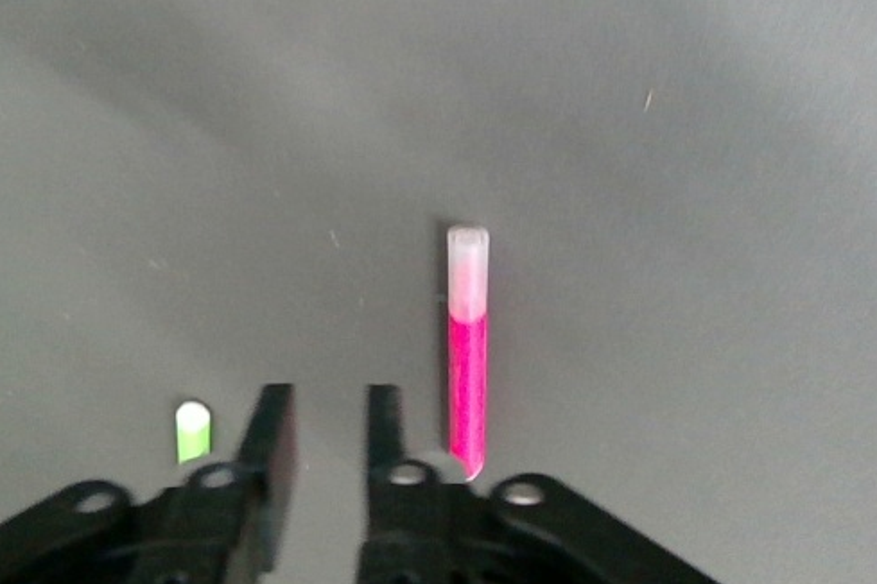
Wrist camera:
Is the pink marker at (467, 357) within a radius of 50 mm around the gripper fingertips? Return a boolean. False
